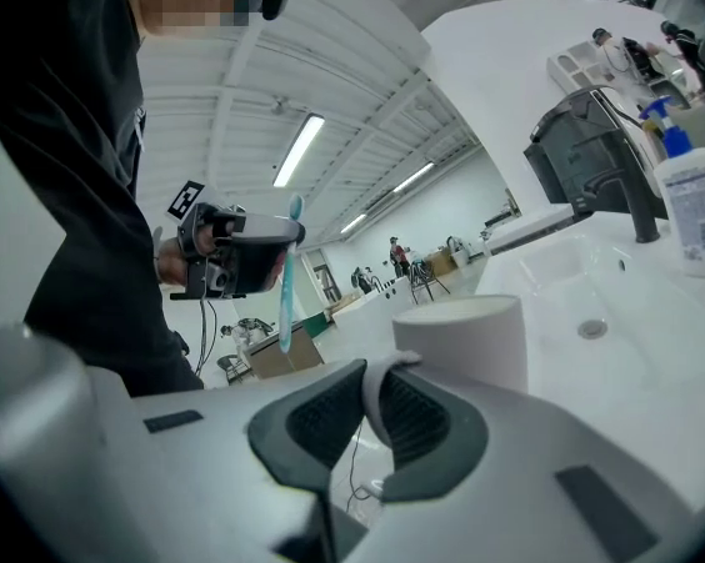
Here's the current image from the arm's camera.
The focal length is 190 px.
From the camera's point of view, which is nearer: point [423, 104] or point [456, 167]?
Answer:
Point [423, 104]
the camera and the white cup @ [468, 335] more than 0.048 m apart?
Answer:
Yep
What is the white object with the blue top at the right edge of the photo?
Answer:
A pump bottle
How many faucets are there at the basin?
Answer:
There is one faucet.
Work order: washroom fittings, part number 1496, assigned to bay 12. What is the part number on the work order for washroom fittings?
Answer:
The part number is 1496.
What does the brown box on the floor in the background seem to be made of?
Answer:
Cardboard
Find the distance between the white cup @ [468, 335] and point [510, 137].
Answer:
Roughly 1.96 m
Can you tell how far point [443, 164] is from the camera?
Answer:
Roughly 3.59 m
